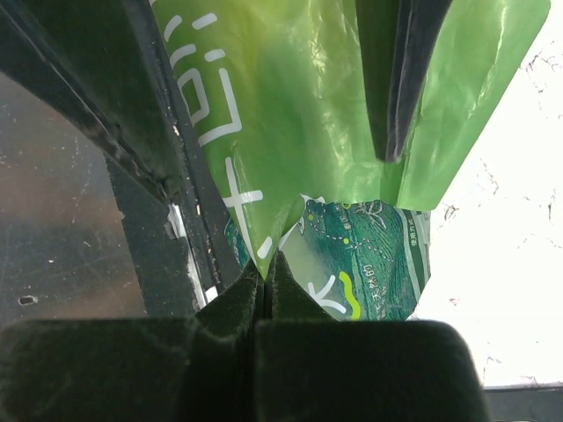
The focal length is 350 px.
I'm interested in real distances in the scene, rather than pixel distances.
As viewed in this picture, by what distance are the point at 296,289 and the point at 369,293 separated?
0.077m

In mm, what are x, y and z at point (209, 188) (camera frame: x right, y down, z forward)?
(-67, -22, 312)

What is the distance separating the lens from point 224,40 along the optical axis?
11.1 centimetres

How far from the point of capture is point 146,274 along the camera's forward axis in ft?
1.070

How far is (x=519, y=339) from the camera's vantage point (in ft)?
0.852

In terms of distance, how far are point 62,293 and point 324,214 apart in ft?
1.045

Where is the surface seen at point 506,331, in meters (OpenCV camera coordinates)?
(0.170, 0.091, 0.261)

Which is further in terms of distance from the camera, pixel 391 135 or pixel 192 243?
pixel 192 243

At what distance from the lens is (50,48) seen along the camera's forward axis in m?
0.062

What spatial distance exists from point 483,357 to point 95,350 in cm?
30.7

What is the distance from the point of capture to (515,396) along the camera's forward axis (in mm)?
256

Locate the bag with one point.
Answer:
(290,106)

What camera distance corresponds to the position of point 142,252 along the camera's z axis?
12.83 inches

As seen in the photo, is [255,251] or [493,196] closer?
[255,251]

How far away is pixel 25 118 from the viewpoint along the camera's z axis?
1.150 feet

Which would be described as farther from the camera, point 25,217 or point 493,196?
point 25,217

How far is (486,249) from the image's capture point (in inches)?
10.34

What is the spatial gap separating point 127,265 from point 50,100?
29.0 cm
